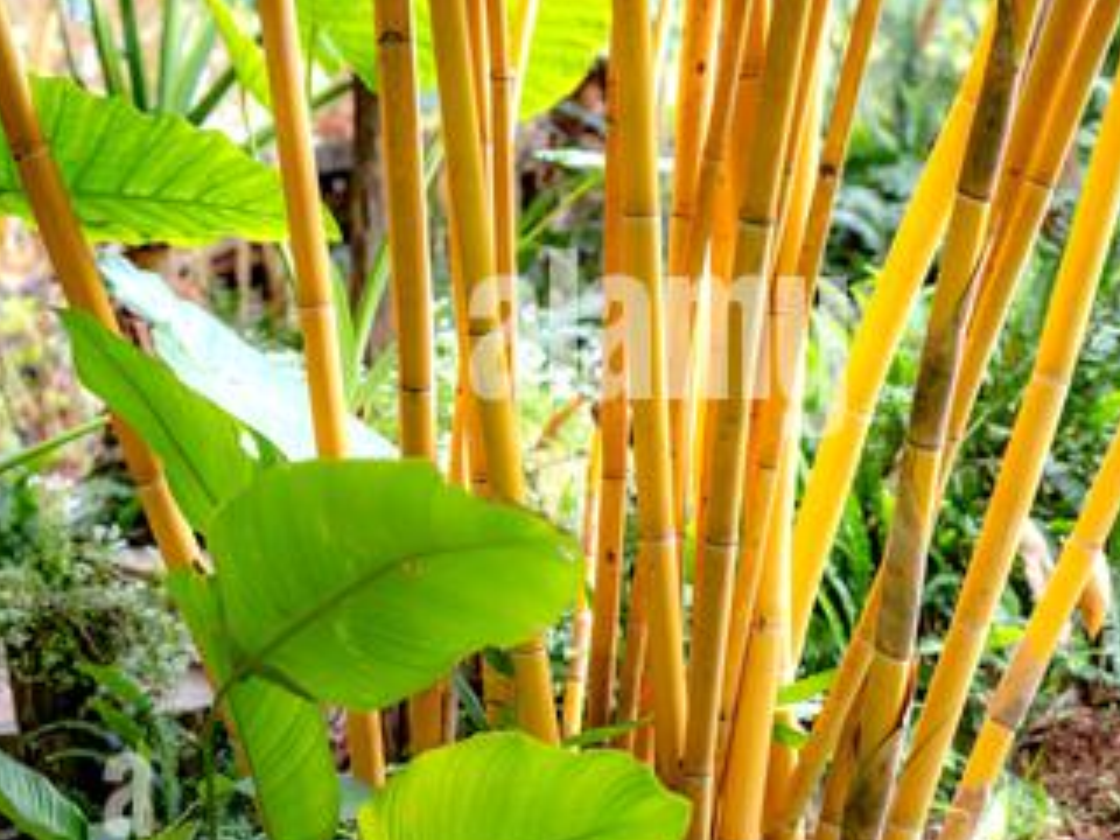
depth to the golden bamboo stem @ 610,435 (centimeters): 313
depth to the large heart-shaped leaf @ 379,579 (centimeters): 275
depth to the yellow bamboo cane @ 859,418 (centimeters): 311
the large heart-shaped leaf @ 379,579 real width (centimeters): 24
